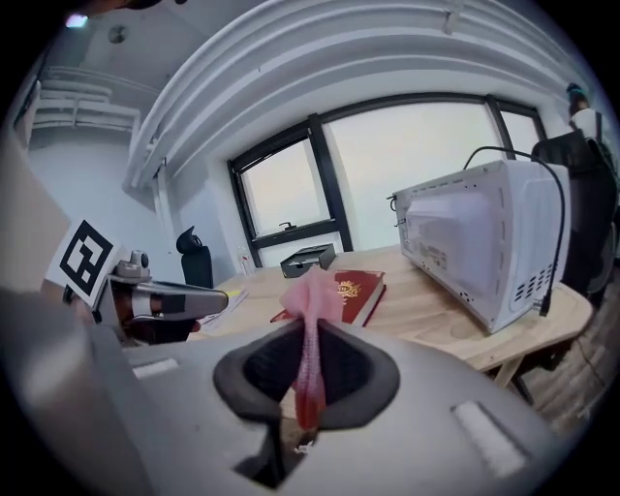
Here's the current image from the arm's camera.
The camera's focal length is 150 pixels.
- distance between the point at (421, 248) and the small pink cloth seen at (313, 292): 32.9cm
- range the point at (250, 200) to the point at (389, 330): 151.1cm
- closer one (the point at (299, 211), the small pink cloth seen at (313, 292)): The small pink cloth seen at (313, 292)
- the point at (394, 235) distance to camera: 107.5cm
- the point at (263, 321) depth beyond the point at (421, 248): 8.3cm
